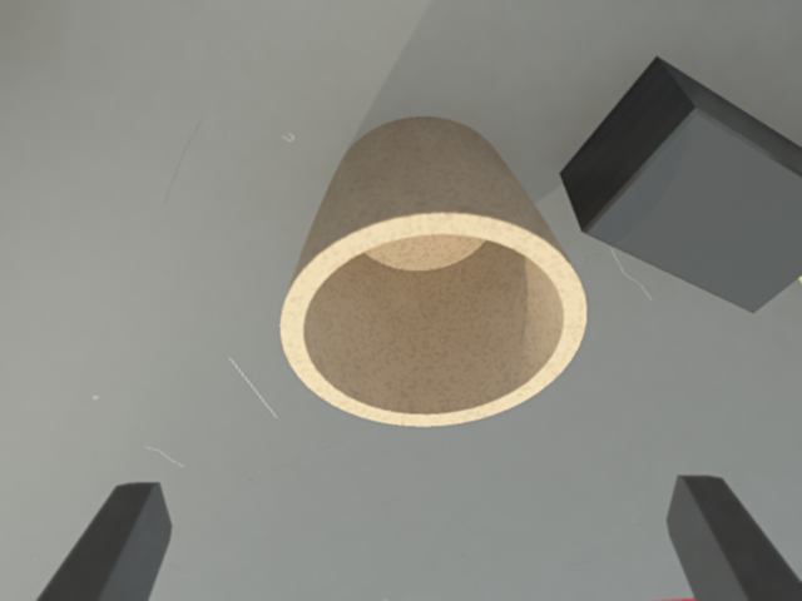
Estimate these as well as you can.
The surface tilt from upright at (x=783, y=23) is 90°.
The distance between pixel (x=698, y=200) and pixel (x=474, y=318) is 6.0 centimeters.
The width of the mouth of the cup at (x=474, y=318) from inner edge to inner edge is 5.5 centimeters.
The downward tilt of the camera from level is 46°.
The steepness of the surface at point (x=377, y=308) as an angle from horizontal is 80°.
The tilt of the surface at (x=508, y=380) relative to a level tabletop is 84°.
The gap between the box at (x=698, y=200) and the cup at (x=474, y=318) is 0.8 centimeters.
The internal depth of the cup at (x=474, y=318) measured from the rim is 4.4 centimeters.
